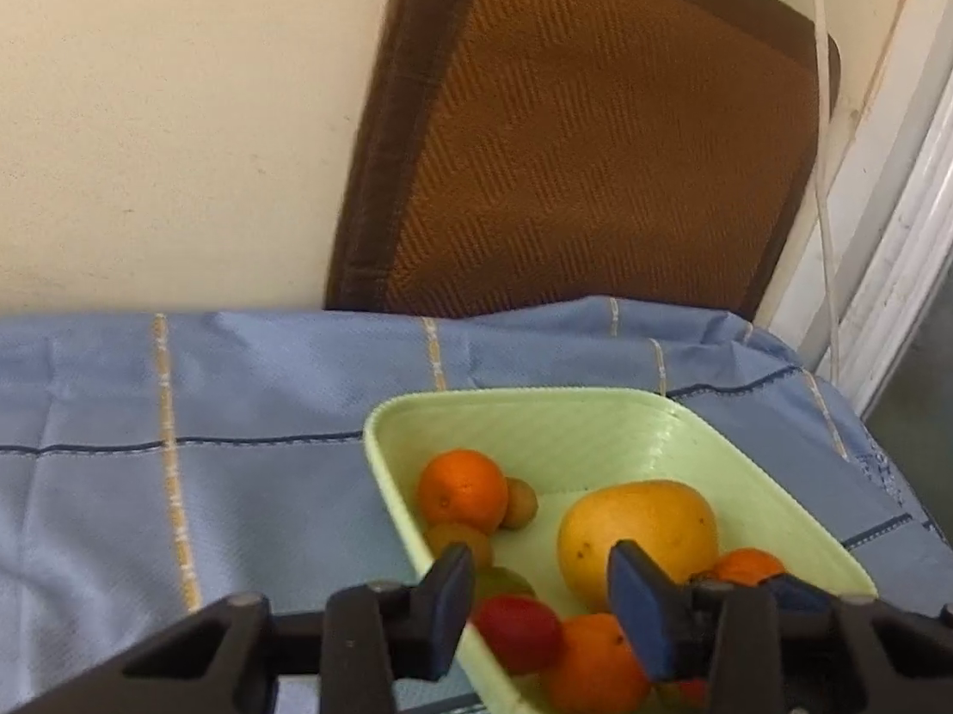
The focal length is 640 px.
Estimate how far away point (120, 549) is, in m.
0.201
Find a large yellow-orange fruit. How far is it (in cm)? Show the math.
Position in the image: (666, 516)
Opposite edges: (559, 565), (711, 510)
Size in the image = √((711 − 559)² + (565 − 510)²) = 162 px
Physical size ≈ 6.0 cm
Distance = focal length × physical size / size in the image = 640 × 6.0 / 162 = 23.7 cm
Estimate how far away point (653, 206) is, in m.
0.431
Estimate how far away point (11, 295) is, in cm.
26.1
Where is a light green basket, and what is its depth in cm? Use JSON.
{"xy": [575, 442], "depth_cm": 31.3}
